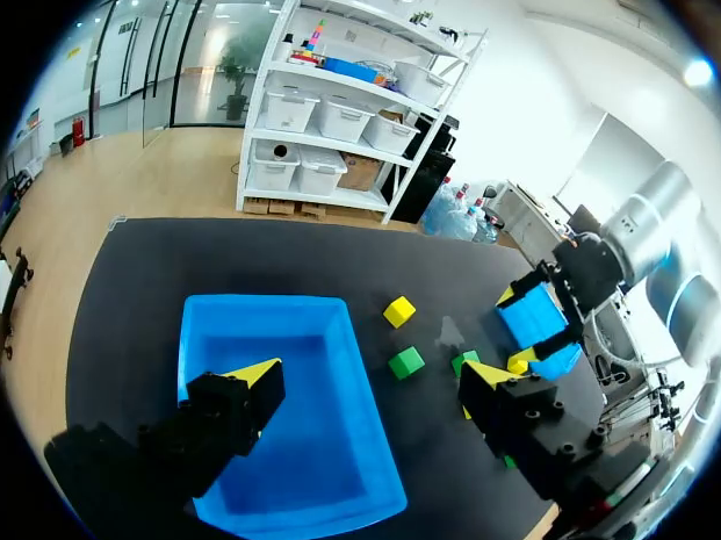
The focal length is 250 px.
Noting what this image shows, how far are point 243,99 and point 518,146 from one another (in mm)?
3270

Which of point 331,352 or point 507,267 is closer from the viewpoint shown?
point 331,352

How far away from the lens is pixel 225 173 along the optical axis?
1648mm

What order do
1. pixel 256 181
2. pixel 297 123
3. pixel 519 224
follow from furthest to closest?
pixel 519 224 → pixel 256 181 → pixel 297 123

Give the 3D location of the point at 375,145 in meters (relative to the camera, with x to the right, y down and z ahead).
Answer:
(0.088, -0.783, 1.399)

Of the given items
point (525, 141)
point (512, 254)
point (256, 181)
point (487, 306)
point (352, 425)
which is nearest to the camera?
point (352, 425)

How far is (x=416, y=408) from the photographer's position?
27.6 cm

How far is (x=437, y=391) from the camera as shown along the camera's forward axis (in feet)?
0.987

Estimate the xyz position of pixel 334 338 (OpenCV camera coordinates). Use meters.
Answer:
(-0.029, 0.077, 0.267)

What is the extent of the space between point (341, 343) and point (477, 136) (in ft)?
8.653

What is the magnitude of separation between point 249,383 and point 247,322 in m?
0.181

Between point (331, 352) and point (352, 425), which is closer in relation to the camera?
point (352, 425)

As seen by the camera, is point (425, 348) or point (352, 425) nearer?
point (352, 425)

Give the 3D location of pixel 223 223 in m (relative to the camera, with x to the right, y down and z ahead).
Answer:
(-0.233, -0.079, 0.364)

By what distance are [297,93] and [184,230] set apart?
120.8 cm

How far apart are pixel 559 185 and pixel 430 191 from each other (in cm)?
283.5

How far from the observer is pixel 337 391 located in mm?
252

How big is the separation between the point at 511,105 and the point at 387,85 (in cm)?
166.8

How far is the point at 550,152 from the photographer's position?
7.498 ft

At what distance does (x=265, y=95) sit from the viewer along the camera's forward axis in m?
1.112

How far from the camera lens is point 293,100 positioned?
1030 mm

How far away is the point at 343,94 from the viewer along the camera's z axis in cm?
140.7

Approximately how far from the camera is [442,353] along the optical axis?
0.351 meters
